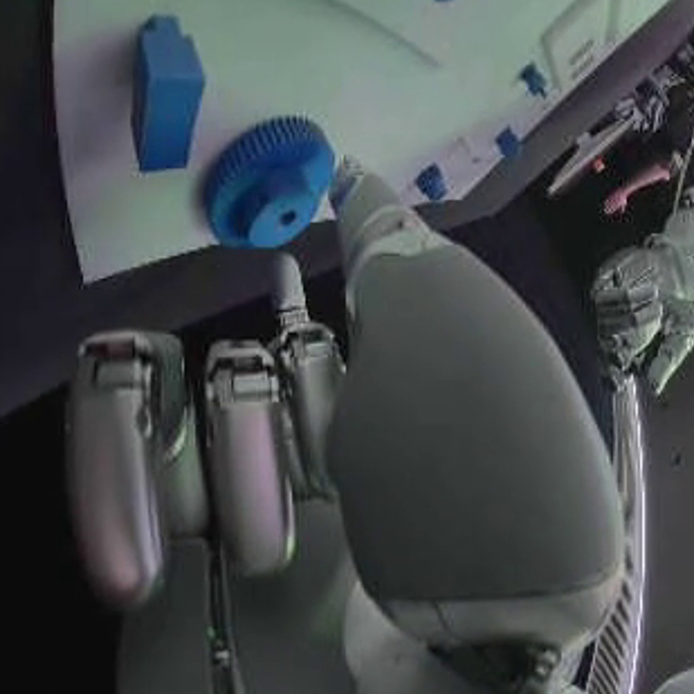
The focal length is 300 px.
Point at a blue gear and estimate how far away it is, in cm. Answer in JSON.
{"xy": [268, 180], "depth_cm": 11.0}
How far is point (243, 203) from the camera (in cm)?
11.2
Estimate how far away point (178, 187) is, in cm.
10.0
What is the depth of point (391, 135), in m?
0.164
